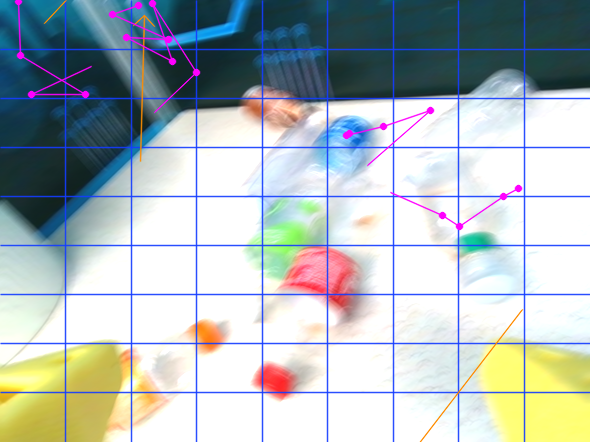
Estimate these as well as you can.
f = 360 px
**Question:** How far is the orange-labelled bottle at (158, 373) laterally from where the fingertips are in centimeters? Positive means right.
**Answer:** -12.4

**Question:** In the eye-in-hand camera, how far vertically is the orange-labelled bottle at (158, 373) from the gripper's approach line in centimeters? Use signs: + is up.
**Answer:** -18.6

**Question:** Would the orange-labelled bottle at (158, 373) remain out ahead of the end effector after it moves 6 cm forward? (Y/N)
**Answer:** Y

